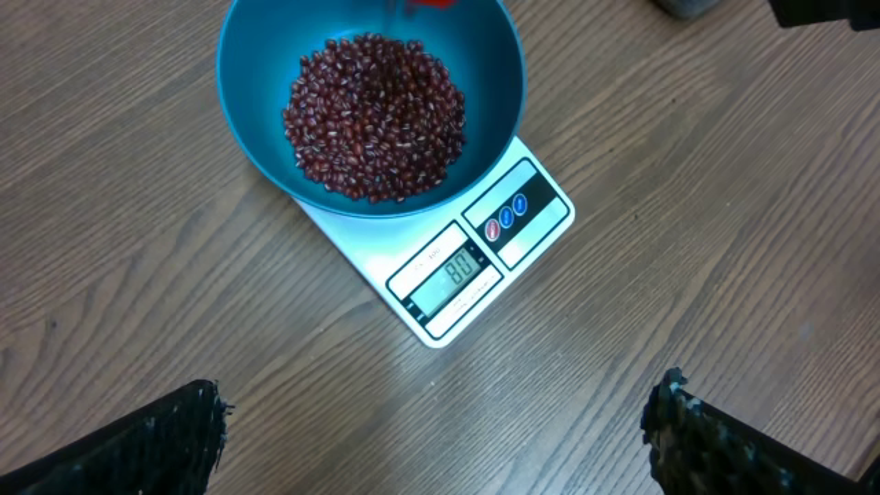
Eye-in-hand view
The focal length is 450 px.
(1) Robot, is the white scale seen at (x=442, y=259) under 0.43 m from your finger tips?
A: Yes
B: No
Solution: A
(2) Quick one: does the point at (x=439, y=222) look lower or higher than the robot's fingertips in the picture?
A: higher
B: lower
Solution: A
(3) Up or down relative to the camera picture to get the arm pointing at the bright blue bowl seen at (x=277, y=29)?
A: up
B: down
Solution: A
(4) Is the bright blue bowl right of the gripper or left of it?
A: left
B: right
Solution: A
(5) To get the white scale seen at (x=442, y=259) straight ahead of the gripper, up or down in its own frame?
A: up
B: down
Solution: B
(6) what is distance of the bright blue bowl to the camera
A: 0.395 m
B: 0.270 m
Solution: B
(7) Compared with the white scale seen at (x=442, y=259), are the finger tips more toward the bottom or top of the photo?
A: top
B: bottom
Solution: B
